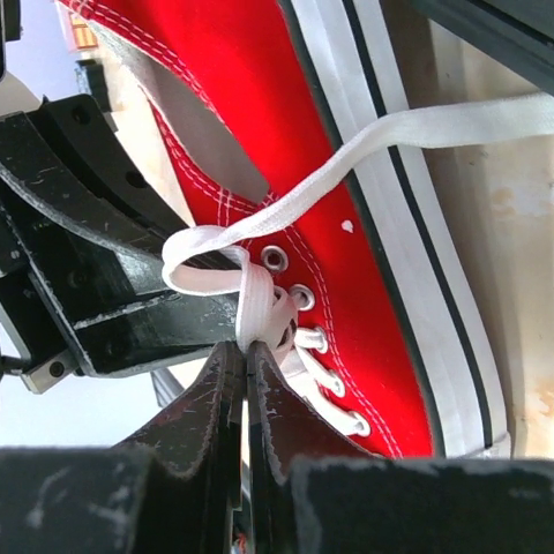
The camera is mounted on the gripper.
If the column index for the white shoelace at (531, 115) were accidentally copied from the sneaker at (266, 74), would it be too small or too large, with columns numbered left to right?
too small
If a box is put right beside the sneaker at (266, 74) on its left-hand side in the picture, is it horizontally closer to the white shoelace at (531, 115) than the sneaker at (266, 74) is?
no
